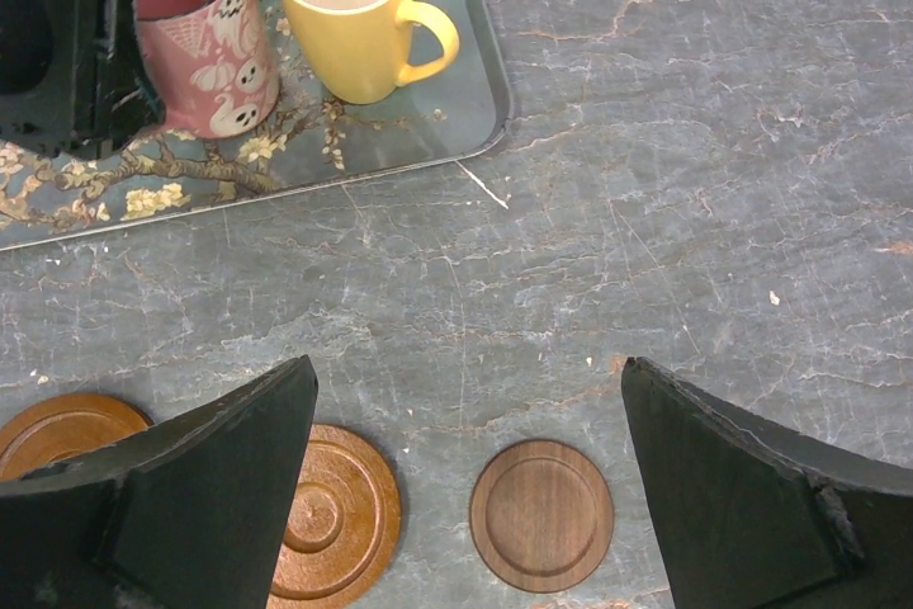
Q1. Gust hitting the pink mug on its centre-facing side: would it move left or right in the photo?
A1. left

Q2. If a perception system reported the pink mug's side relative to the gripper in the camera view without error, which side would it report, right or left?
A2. left

